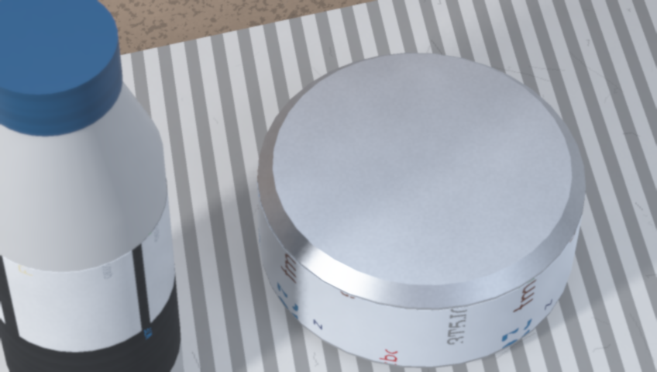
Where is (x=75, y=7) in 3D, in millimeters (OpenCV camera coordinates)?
(-52, -37, 375)

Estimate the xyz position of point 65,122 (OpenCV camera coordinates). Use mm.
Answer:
(-53, -13, 368)

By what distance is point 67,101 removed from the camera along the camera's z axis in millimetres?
363

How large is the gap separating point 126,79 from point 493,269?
141 mm

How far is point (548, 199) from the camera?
459 millimetres

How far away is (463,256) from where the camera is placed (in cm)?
44.7

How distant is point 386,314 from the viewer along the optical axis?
1.465ft

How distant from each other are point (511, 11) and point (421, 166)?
0.10 metres

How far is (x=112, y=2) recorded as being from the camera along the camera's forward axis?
1.700 feet

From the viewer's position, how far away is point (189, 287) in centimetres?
48.3

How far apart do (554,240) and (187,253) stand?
0.334 feet

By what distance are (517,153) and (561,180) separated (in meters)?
0.01

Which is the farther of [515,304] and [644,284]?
[644,284]

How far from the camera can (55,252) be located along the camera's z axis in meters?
0.39

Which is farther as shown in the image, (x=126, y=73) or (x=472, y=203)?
(x=126, y=73)

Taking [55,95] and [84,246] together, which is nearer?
[55,95]

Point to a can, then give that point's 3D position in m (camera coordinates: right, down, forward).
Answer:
(419, 208), at (0.023, 0.006, 0.457)

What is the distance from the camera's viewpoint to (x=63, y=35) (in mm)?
370
